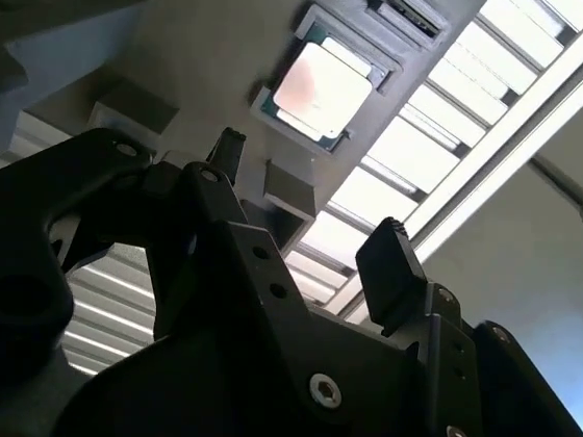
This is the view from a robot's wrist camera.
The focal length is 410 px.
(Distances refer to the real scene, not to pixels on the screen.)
**The spot at (412, 3) is how far from the spot at (338, 53)?**
About 4.1 cm.

**Which one is less deep in the scene, the spot at (320, 256) or the spot at (338, 53)?**
The spot at (338, 53).

**If I'm looking through this camera, how far away is the spot at (140, 14)?**
About 20.2 cm.

**If I'm looking through this camera, how far away is the spot at (151, 24)?**
About 20.9 cm.

**Please identify which of the spot at (219, 95) and the spot at (333, 352) is nearest the camera.**
The spot at (333, 352).

